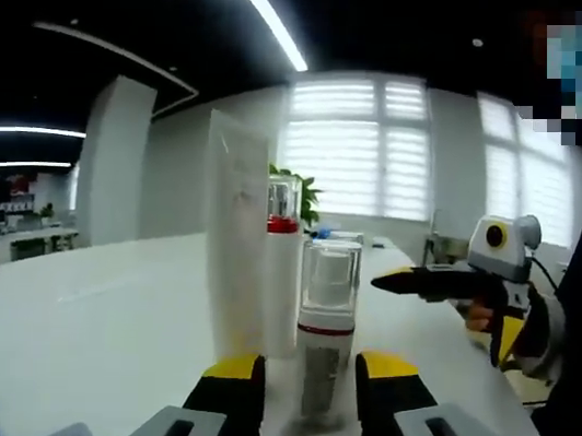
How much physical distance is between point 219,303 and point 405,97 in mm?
2988

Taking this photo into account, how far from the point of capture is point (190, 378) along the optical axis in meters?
0.148

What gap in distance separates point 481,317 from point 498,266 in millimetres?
61

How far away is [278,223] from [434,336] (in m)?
0.242

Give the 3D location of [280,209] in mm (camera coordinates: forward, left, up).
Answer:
(202, 9, 8)

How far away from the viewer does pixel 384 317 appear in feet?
0.965

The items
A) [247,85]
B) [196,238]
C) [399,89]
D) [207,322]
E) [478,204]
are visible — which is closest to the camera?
[207,322]

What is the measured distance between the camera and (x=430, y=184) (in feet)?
7.228

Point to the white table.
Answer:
(77, 333)

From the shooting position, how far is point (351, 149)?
2474 millimetres

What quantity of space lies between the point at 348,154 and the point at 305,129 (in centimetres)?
59.6

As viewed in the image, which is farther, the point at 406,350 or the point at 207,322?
the point at 207,322

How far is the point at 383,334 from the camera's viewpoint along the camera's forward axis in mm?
243

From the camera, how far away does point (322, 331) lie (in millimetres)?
106

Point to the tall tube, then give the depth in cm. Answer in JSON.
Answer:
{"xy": [235, 247], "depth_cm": 12.6}

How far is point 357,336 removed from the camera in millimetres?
244

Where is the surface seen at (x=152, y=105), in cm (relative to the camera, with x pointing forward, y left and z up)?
(246.5, 186.3, 158.5)

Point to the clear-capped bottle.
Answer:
(328, 328)

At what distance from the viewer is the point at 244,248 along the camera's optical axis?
5.10 inches

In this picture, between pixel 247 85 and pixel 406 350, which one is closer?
pixel 406 350
